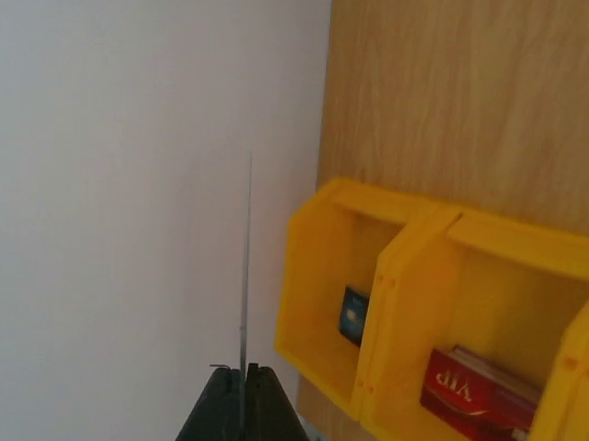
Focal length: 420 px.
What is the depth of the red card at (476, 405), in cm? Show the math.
True span ≈ 5.8 cm
Edge pixels: (461, 433), (497, 368)
Apparent span = √((497 − 461)² + (433 − 368)²) = 74 px
Distance from the camera = focal length × true span ÷ apparent span = 420 × 5.8 ÷ 74 = 32.9 cm
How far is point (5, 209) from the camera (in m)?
0.322
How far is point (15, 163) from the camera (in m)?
0.319
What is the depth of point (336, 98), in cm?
44.2
